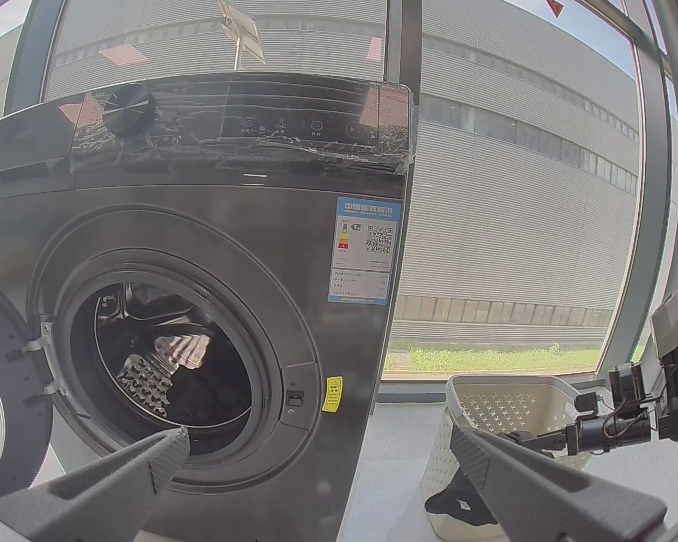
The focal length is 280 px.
Has point (537, 154) got more than 50 cm of space between it and the camera? Answer: yes
Farther one, point (430, 340) or point (220, 295)? Answer: Probably point (430, 340).
So how far away from us is point (439, 304) in this picture? Answer: Approximately 101.4 cm.
What's the camera depth reading for point (280, 65)? Answer: The depth is 79.5 cm.
What is the distance between point (321, 421) and point (430, 340), measured point to point? Answer: It comes to 80.8 cm.
